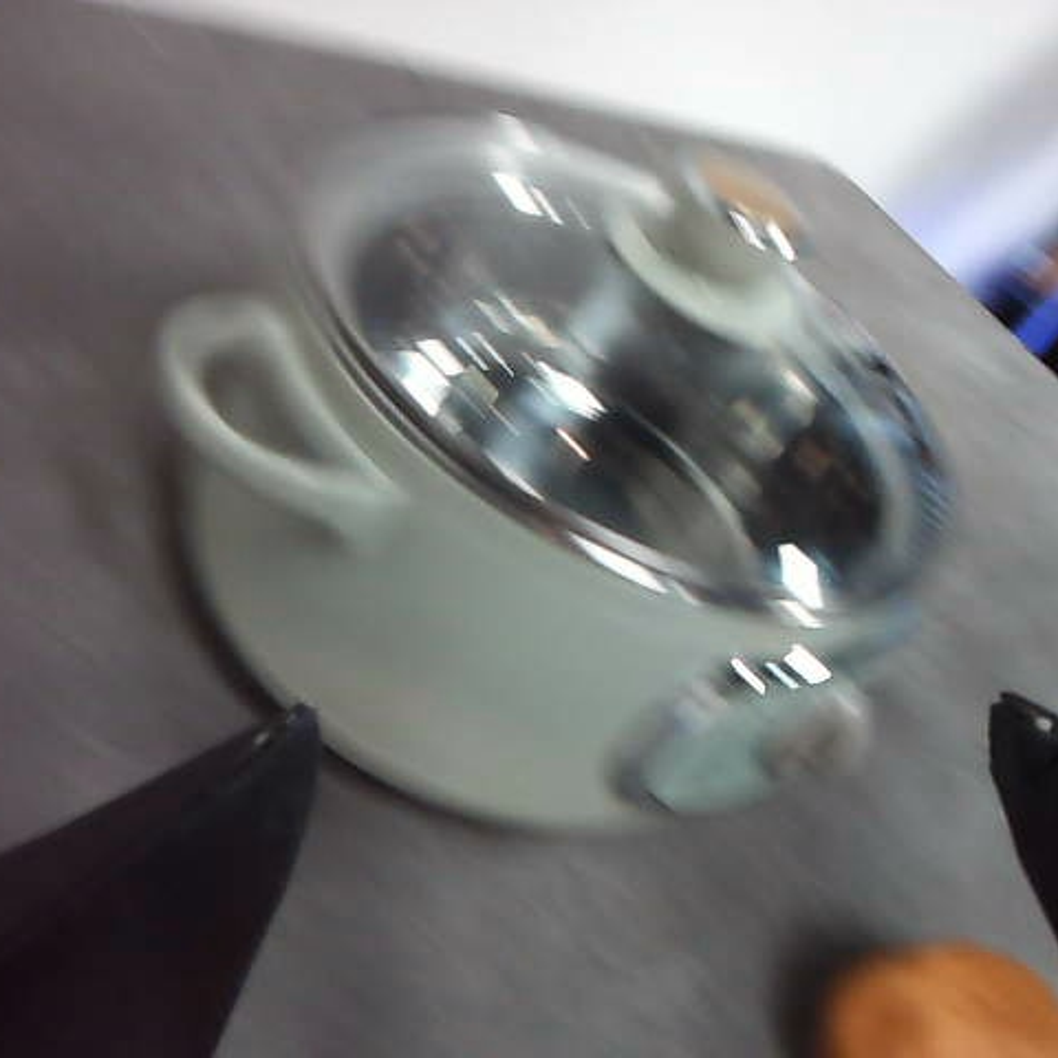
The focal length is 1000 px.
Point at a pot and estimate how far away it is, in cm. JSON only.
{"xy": [488, 594], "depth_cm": 25.2}
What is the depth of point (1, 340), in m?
0.387
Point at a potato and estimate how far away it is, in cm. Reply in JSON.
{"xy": [948, 1006], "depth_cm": 31.9}
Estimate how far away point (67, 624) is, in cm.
31.8
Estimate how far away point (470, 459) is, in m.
0.243
